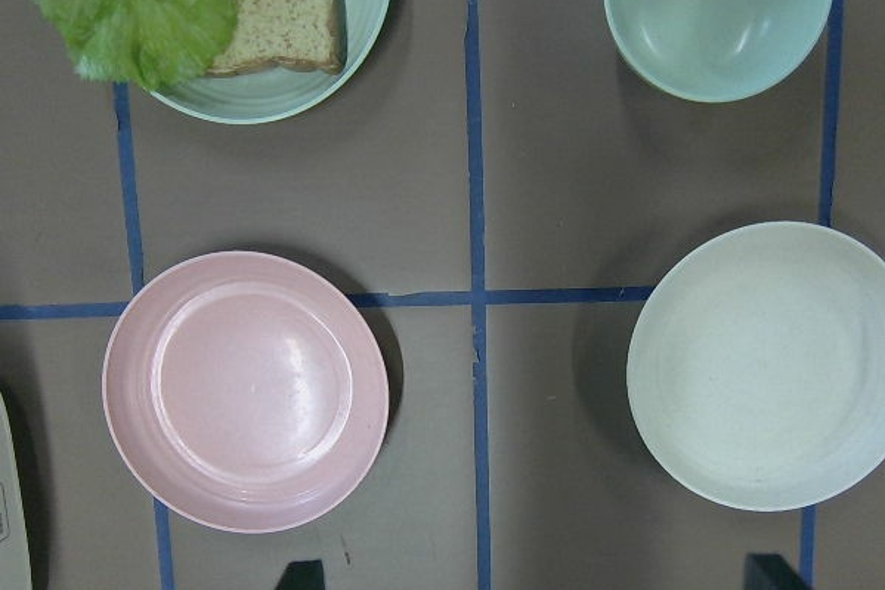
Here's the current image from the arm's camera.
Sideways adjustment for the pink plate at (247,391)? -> 0.180 meters left.
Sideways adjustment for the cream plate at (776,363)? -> 0.199 meters right.
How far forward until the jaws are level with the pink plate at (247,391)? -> 0.336 meters.
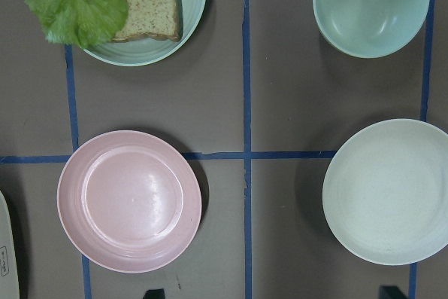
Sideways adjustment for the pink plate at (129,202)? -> 0.175 meters left.
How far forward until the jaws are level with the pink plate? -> 0.340 meters.
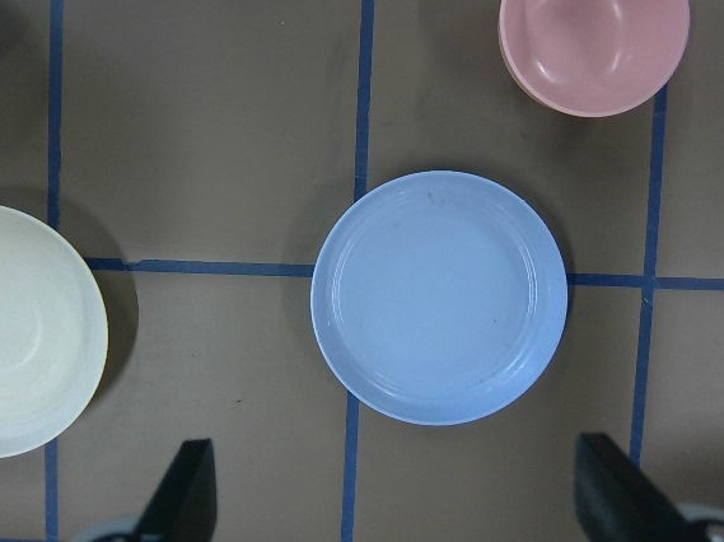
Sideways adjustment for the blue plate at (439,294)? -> 0.062 meters right.
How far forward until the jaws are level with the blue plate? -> 0.319 meters.
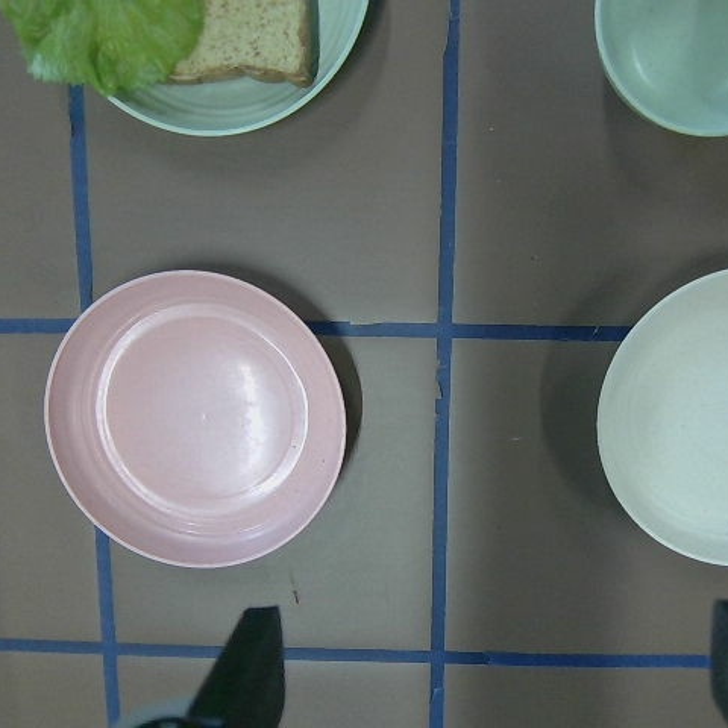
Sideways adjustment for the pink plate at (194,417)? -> 0.182 meters left.
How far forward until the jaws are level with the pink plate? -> 0.330 meters.
